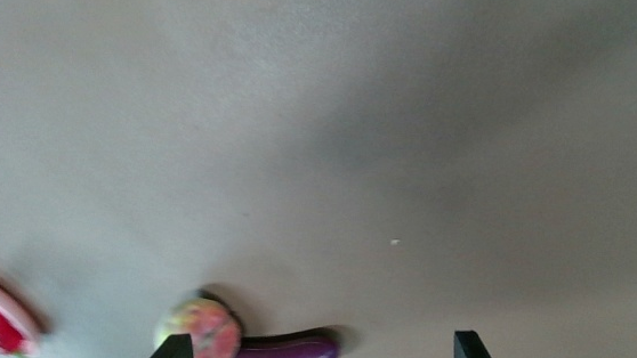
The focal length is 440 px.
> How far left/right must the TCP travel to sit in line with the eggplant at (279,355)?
Left: 57 mm
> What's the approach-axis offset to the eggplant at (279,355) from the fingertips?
About 241 mm
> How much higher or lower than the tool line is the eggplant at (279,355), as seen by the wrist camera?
Down: 137 mm
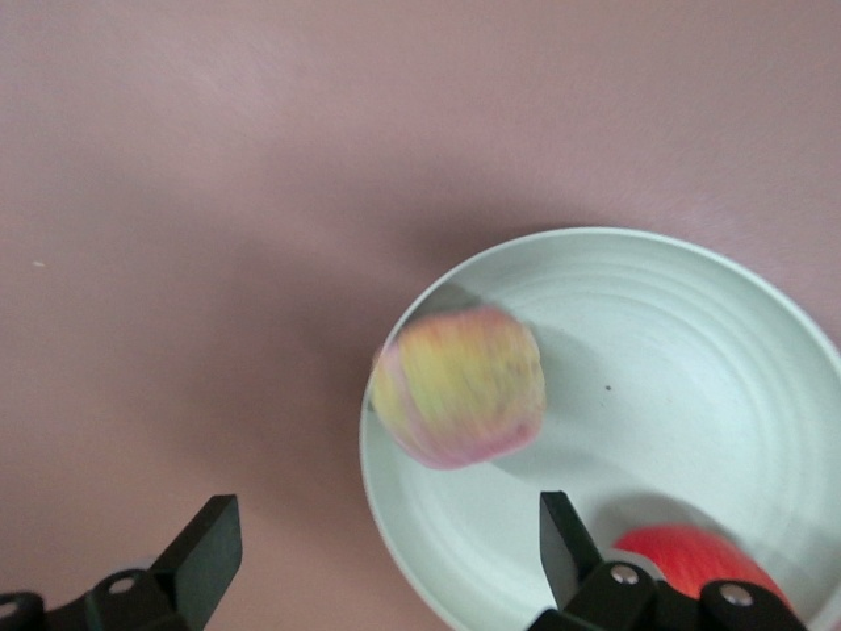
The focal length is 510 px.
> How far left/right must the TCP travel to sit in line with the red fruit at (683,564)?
Right: 114 mm
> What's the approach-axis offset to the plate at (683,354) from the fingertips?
About 73 mm
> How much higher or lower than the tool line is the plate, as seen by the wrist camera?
Up: 34 mm
